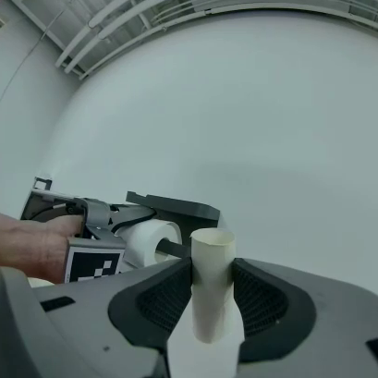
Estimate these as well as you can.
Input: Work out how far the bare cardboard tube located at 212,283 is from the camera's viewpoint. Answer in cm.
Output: 10 cm
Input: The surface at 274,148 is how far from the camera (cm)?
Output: 25 cm
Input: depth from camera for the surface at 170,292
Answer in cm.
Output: 8 cm
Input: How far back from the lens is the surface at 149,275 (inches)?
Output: 3 in
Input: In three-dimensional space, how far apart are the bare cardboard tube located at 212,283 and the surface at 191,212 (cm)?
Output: 12 cm
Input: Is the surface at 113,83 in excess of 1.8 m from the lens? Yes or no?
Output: no
